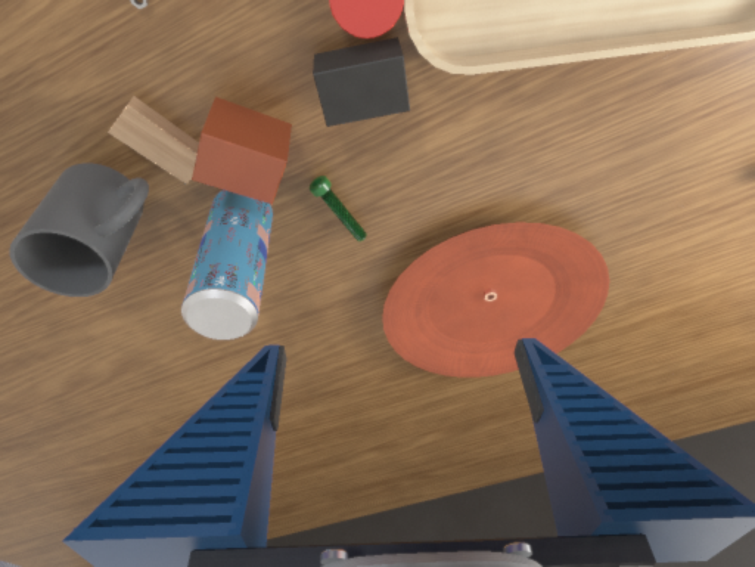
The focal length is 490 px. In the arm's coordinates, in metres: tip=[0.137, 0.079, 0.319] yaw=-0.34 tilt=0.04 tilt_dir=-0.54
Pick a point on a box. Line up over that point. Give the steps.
Box: pixel (362, 81)
Spot straight below the gripper: (360, 31)
Offset right in the image ≈ -0.001 m
Offset up in the image ≈ -0.021 m
Image right, in the arm's axes = (cos(yaw), sin(yaw)) = (cos(-0.34), sin(-0.34)) = (0.943, -0.333)
Image up, in the arm's axes = (-sin(yaw), cos(yaw)) = (0.333, 0.943)
Move = offset right × image right + offset up × image up = -0.001 × (0.943, -0.333) + (-0.021) × (0.333, 0.943) = (-0.008, -0.019) m
Goal = tip + move = (0.137, 0.079) + (-0.008, -0.019) = (0.129, 0.060) m
Distance to move = √((-0.008)² + (-0.019)²) = 0.021 m
Lined up before the move (within 0.02 m)? 0.021 ≥ 0.02, so no
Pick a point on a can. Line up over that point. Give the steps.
Can: pixel (229, 267)
Spot straight below the gripper: (360, 31)
Offset right in the image ≈ -0.102 m
Offset up in the image ≈ -0.123 m
Image right, in the arm's axes = (cos(yaw), sin(yaw)) = (cos(-0.34), sin(-0.34)) = (0.943, -0.333)
Image up, in the arm's axes = (-sin(yaw), cos(yaw)) = (0.333, 0.943)
Move = offset right × image right + offset up × image up = -0.102 × (0.943, -0.333) + (-0.123) × (0.333, 0.943) = (-0.137, -0.082) m
Goal = tip + move = (0.137, 0.079) + (-0.137, -0.082) = (0.000, -0.003) m
Distance to move = √((-0.137)² + (-0.082)²) = 0.160 m
Lined up before the move (within 0.02 m)? 0.160 ≥ 0.02, so no
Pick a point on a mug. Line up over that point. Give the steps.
Mug: pixel (83, 220)
Spot straight below the gripper: (360, 31)
Offset right in the image ≈ -0.208 m
Offset up in the image ≈ -0.103 m
Image right, in the arm's axes = (cos(yaw), sin(yaw)) = (cos(-0.34), sin(-0.34)) = (0.943, -0.333)
Image up, in the arm's axes = (-sin(yaw), cos(yaw)) = (0.333, 0.943)
Move = offset right × image right + offset up × image up = -0.208 × (0.943, -0.333) + (-0.103) × (0.333, 0.943) = (-0.230, -0.028) m
Goal = tip + move = (0.137, 0.079) + (-0.230, -0.028) = (-0.093, 0.051) m
Distance to move = √((-0.230)² + (-0.028)²) = 0.232 m
Lined up before the move (within 0.02 m)? 0.232 ≥ 0.02, so no
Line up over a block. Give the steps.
Block: pixel (242, 151)
Spot straight below the gripper: (360, 31)
Offset right in the image ≈ -0.087 m
Offset up in the image ≈ -0.058 m
Image right, in the arm's axes = (cos(yaw), sin(yaw)) = (cos(-0.34), sin(-0.34)) = (0.943, -0.333)
Image up, in the arm's axes = (-sin(yaw), cos(yaw)) = (0.333, 0.943)
Move = offset right × image right + offset up × image up = -0.087 × (0.943, -0.333) + (-0.058) × (0.333, 0.943) = (-0.101, -0.026) m
Goal = tip + move = (0.137, 0.079) + (-0.101, -0.026) = (0.036, 0.053) m
Distance to move = √((-0.101)² + (-0.026)²) = 0.104 m
Lined up before the move (within 0.02 m)? 0.104 ≥ 0.02, so no
